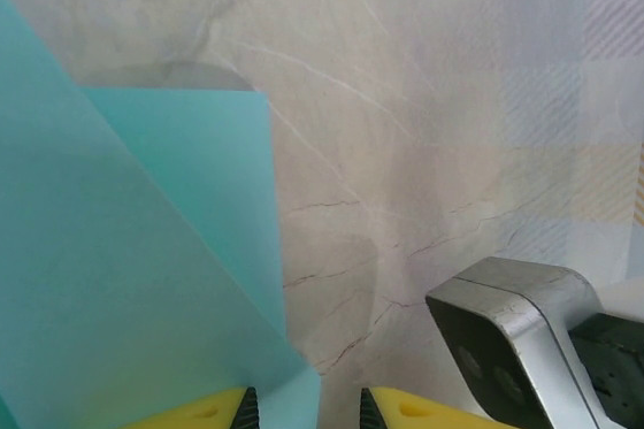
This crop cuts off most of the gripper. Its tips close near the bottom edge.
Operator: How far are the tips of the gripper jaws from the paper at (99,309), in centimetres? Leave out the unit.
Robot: 4.6
